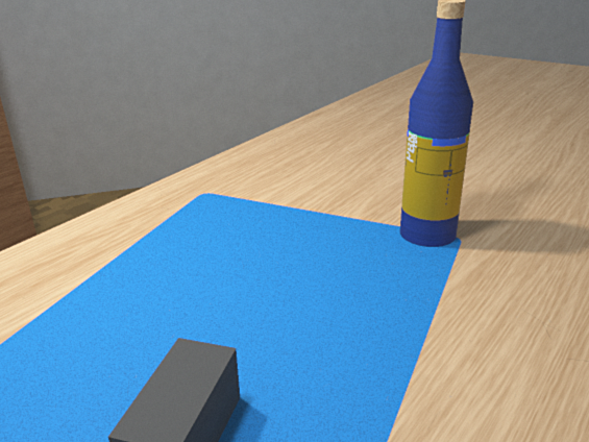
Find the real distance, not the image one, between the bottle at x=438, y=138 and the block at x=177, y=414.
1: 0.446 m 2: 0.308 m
1
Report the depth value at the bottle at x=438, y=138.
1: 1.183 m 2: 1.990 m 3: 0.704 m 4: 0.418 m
3
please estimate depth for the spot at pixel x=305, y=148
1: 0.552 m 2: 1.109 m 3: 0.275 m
2
